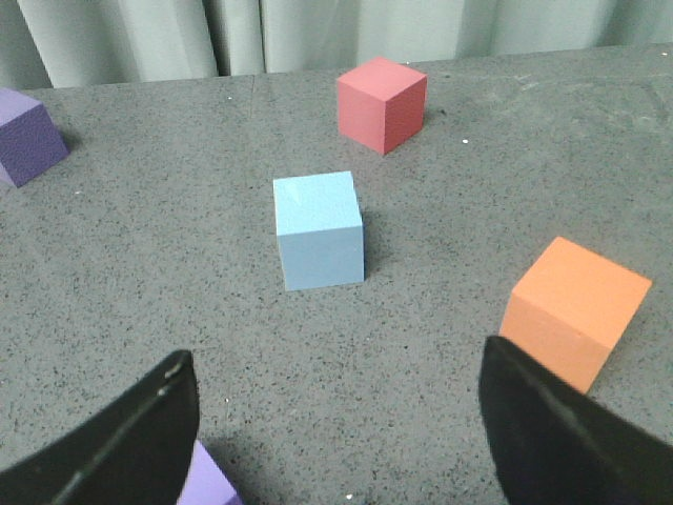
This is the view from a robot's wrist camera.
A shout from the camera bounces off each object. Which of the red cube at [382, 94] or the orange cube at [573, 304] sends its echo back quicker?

The orange cube.

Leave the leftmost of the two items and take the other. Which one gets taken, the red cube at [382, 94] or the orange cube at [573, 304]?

The orange cube.

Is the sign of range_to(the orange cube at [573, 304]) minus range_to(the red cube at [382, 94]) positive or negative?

Negative.

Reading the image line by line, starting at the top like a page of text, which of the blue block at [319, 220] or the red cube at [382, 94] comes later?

The blue block.

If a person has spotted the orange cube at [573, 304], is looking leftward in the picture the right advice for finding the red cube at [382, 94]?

Yes.

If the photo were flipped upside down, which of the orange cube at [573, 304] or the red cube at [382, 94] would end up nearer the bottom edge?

The red cube.

